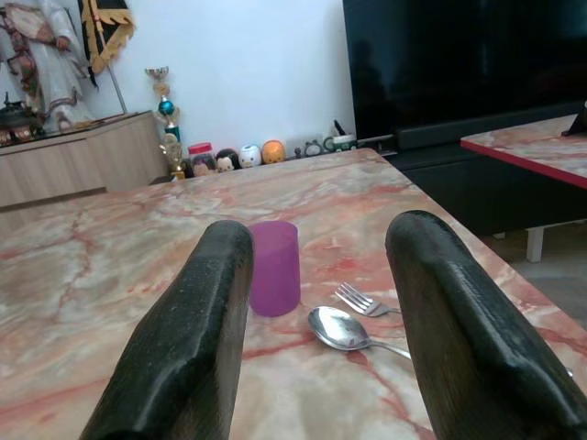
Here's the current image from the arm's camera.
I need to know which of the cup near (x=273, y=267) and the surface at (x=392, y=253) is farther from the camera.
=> The cup near (x=273, y=267).
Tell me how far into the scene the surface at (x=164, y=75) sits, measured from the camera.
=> Around 154.4 centimetres.
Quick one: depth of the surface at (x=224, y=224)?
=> Around 10.4 centimetres.
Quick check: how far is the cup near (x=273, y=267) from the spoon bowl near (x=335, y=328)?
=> Around 8.0 centimetres.
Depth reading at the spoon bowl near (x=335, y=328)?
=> Around 32.4 centimetres.
